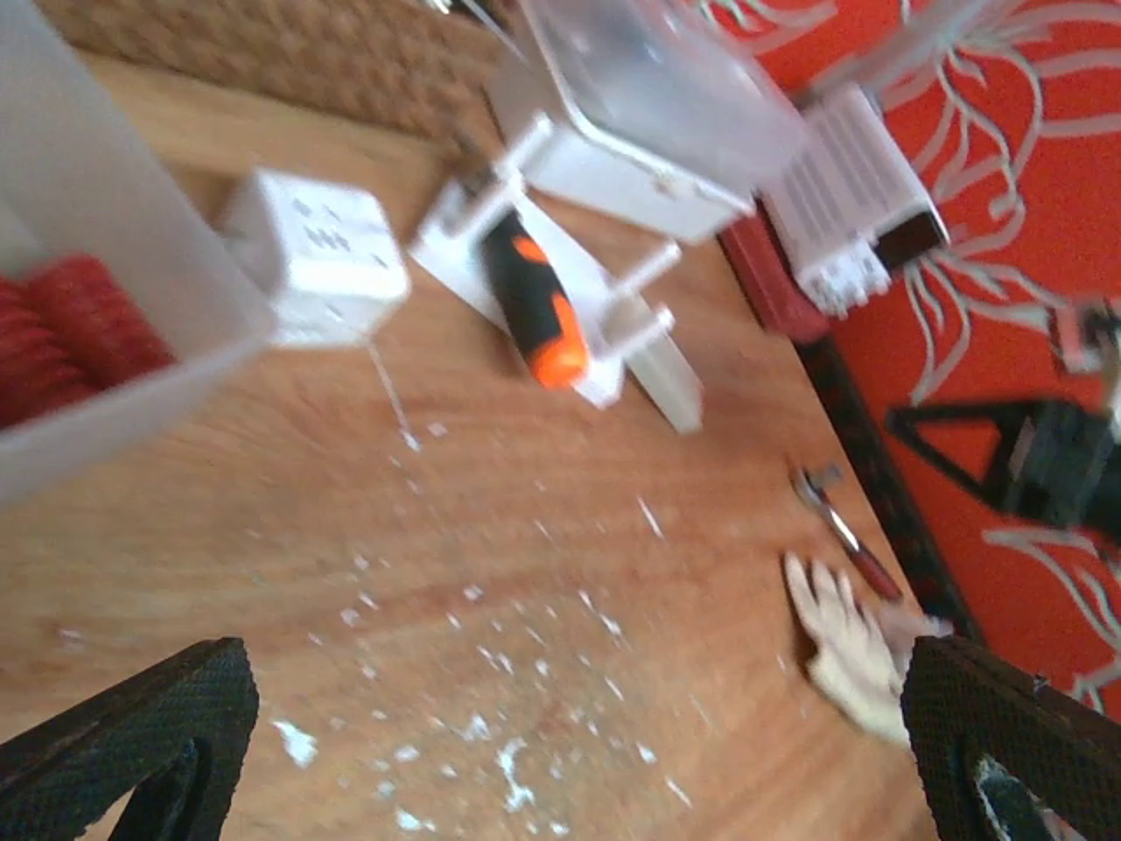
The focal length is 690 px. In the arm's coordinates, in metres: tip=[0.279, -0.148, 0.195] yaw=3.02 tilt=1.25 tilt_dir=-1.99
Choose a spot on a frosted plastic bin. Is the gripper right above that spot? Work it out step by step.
Frosted plastic bin: at (83, 184)
Spot straight below the gripper: (173, 834)
Gap right in the image ≈ -0.109 m
Gap up in the image ≈ 0.176 m
Image right, in the arm's axes = (cos(yaw), sin(yaw)) = (cos(3.02), sin(3.02)) = (-0.993, 0.121)
Image up, in the arm's axes = (-sin(yaw), cos(yaw)) = (-0.121, -0.993)
Move = gap right · image right + gap up · image up = -0.109 · (-0.993, 0.121) + 0.176 · (-0.121, -0.993) = (0.087, -0.188) m
Target = tip + move = (0.279, -0.148) + (0.087, -0.188) = (0.366, -0.336) m
Length of the move = √(0.087² + (-0.188)²) = 0.207 m
Lined up (within 0.02 m)? 0.207 ≥ 0.02, so no
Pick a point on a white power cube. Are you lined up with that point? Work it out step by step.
White power cube: at (312, 244)
Spot straight below the gripper: (173, 834)
Gap right in the image ≈ -0.037 m, after correcting for the viewing angle (in raw pixels, the point is right of the landing spot)
Gap up in the image ≈ 0.192 m
Image right, in the arm's axes = (cos(yaw), sin(yaw)) = (cos(3.02), sin(3.02)) = (-0.993, 0.121)
Image up, in the arm's axes = (-sin(yaw), cos(yaw)) = (-0.121, -0.993)
Move = gap right · image right + gap up · image up = -0.037 · (-0.993, 0.121) + 0.192 · (-0.121, -0.993) = (0.014, -0.195) m
Target = tip + move = (0.279, -0.148) + (0.014, -0.195) = (0.293, -0.343) m
Length of the move = √(0.014² + (-0.195)²) = 0.196 m
Lined up (within 0.02 m)? 0.196 ≥ 0.02, so no
